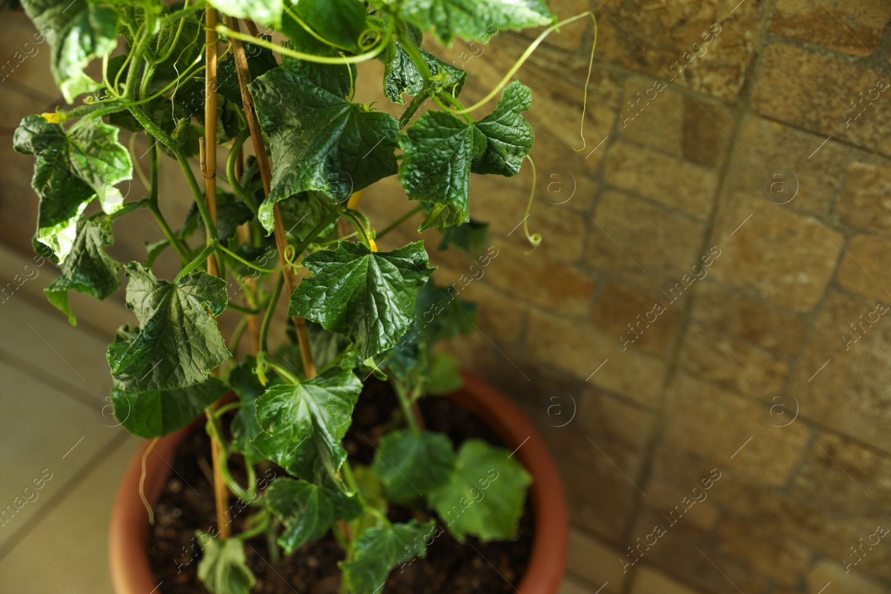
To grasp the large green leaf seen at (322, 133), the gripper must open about 95 millimeters.
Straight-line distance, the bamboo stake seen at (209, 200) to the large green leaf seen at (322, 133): 127 millimeters.
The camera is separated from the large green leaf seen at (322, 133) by 682 millimeters.
